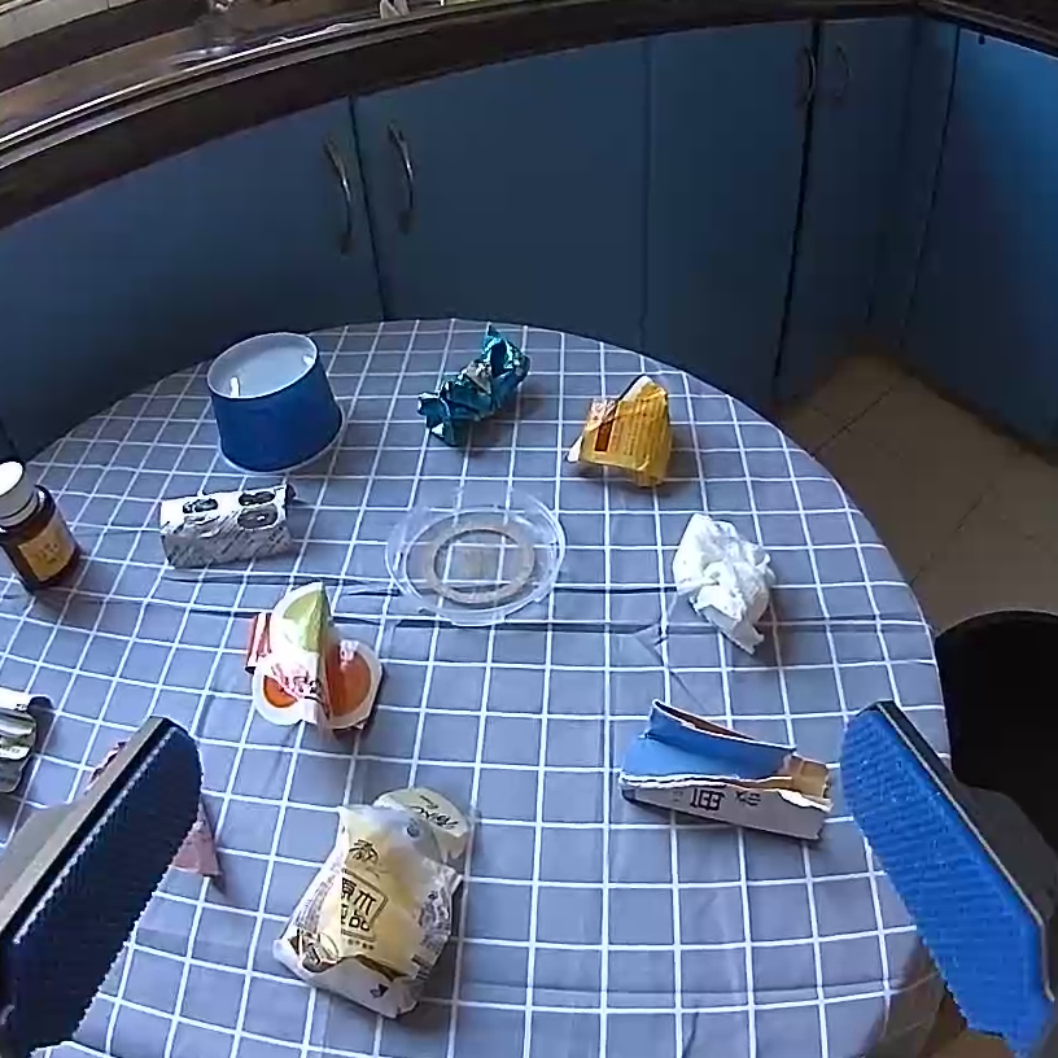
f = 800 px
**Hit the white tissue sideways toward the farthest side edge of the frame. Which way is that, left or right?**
Left

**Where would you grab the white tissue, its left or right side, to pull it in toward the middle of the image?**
Left

